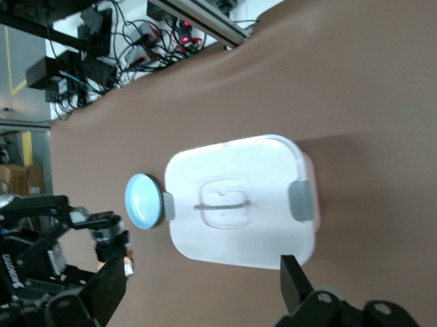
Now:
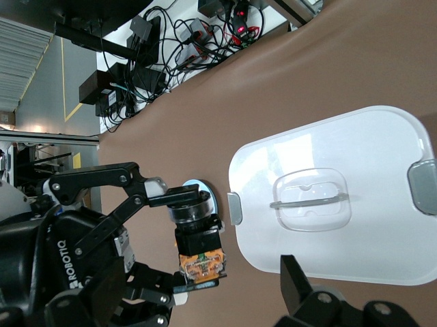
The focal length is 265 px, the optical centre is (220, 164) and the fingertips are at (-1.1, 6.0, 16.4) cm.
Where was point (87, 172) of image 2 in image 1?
[25, 207]
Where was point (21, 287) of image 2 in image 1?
out of view
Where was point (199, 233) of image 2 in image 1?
[111, 247]
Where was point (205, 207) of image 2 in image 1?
[117, 228]
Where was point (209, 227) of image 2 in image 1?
[119, 242]
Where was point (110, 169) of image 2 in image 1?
[42, 205]
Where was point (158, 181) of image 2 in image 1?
[82, 211]
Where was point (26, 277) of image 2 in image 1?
out of view
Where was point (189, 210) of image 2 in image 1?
[104, 232]
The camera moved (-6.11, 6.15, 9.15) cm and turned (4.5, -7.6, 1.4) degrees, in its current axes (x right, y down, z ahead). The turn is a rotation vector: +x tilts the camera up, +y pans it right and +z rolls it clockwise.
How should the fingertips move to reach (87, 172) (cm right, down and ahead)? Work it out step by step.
Same point in image 1: (25, 207)
Lens distortion: small
With the camera's turn undone = (25, 207) rotated by (-4.5, 7.6, -1.4) degrees = (73, 228)
Parallax in y = 228 − 172 = 56 px
Pixels from centre = 228 − 164 = 64 px
Depth = (focal length × move down − pixels from centre × move ahead) / parallax = (265 × 6.15 − 64 × 9.15) / 56 = (1629.75 − 585.6) / 56 = 1044.15 / 56 = 18.6 cm
Right of the camera = (x − centre x) × depth / focal length = (87 − 220) × 18.6 / 265 = -9.3 cm
Down from the camera = (y − centre y) × depth / focal length = (172 − 164) × 18.6 / 265 = 0.6 cm
Offset = (right, down, depth) − fingertips = (-9.3, 0.6, 18.6) − (-1.1, 6.0, 16.4) = (-8.2, -5.4, 2.2) cm
Is that point where the fingertips would close? no
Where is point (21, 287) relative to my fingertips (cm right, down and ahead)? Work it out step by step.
Same point in image 1: out of view, so can't triangulate
Estimated depth ≈ 17.4 cm
Right of the camera ≈ -13.2 cm
Down from the camera ≈ 8.2 cm
Offset = (right, down, depth) − fingertips = (-13.2, 8.2, 17.4) − (-1.1, 6.0, 16.4) = (-12.1, 2.2, 1.0) cm
Is that point where the fingertips would close? no
